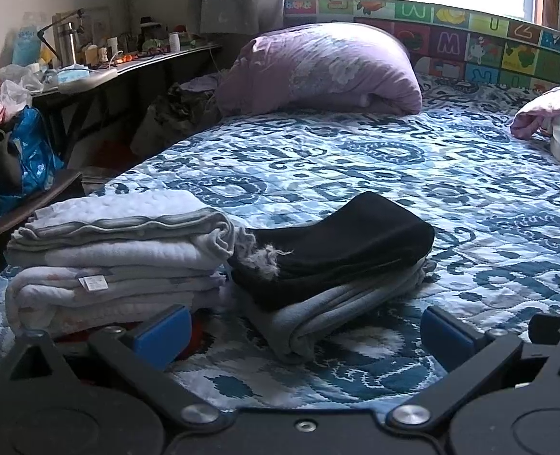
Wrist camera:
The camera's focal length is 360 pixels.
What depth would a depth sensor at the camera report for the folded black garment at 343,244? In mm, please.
404 mm.
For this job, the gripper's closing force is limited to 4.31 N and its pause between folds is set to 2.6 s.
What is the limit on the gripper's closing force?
The gripper's closing force is limited to 4.31 N.
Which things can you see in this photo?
There are stacks of folded cloth on a bed with a patterned cover, a large pillow-like bundle, a cluttered table, some bags and parts of a gripper.
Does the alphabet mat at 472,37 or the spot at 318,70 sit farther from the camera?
The alphabet mat.
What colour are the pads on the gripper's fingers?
The pads on the gripper's fingers are blue.
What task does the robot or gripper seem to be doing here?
Folding and stacking laundry
